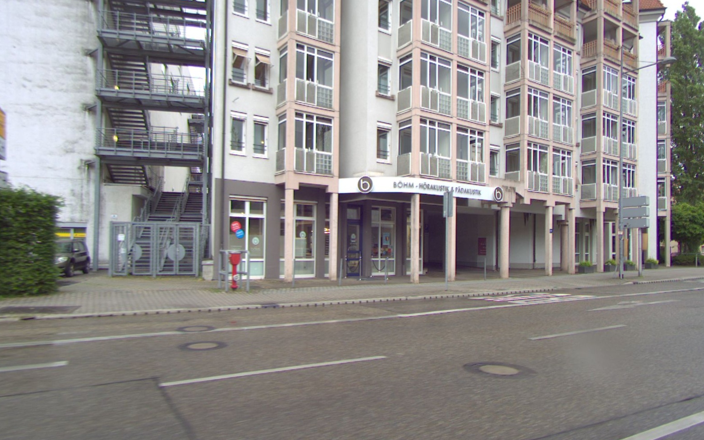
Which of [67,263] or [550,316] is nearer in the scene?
[550,316]

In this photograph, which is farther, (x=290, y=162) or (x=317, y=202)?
(x=317, y=202)

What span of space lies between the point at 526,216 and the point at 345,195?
15.0 meters

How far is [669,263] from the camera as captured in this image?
112 feet

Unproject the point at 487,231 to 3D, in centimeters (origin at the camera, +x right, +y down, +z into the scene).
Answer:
(821, 71, 2733)

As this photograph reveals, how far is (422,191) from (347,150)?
381 centimetres

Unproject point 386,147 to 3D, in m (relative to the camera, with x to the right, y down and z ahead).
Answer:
(1.51, -3.08, 19.83)

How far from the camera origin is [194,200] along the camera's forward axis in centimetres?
2959

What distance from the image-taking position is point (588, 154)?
2806cm

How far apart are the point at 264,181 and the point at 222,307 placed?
27.0ft

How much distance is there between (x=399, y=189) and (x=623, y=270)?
55.0 feet

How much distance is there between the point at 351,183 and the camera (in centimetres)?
1889

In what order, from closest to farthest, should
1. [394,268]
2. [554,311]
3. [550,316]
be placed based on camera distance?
[550,316]
[554,311]
[394,268]

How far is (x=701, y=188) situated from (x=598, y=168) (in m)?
30.8

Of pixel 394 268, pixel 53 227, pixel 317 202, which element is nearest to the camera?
pixel 53 227

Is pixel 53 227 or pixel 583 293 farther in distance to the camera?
pixel 583 293

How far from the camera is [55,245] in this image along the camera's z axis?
11.6m

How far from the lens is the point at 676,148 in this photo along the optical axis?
46.8 meters

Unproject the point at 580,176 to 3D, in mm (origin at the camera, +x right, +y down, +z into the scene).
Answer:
(15255, -2773, 30637)

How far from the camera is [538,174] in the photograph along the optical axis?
2424 centimetres

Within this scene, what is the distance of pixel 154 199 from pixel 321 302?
1833cm

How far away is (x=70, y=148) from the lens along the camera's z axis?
22900mm

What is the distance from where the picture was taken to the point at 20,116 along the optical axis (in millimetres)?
22395
